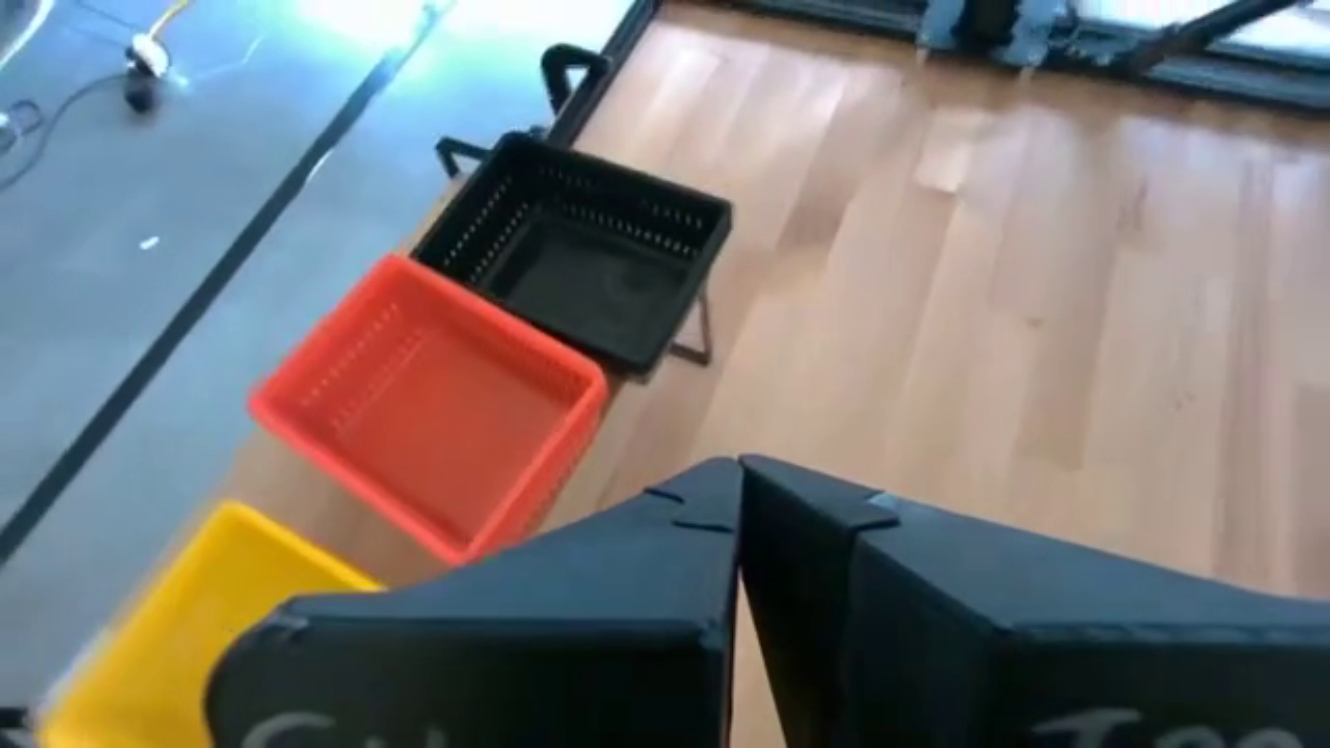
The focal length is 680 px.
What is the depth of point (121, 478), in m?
1.391
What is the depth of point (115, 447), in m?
1.426
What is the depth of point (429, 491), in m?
0.366
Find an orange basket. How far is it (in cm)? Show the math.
Position in the image: (427, 395)
Edge pixels: (327, 317), (556, 490)
Apparent span = sqrt((556 - 327)^2 + (490 - 317)^2) = 287 px
Physical span ≈ 15.2 cm
Depth = focal length * physical span / apparent span = 680 * 15.2 / 287 = 36.0 cm
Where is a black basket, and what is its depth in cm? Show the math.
Position in the image: (578, 239)
Edge pixels: (472, 175), (693, 299)
Apparent span = sqrt((693 - 472)^2 + (299 - 175)^2) = 253 px
Physical span ≈ 15.4 cm
Depth = focal length * physical span / apparent span = 680 * 15.4 / 253 = 41.4 cm
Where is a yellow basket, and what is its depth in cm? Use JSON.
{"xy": [131, 699], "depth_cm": 29.4}
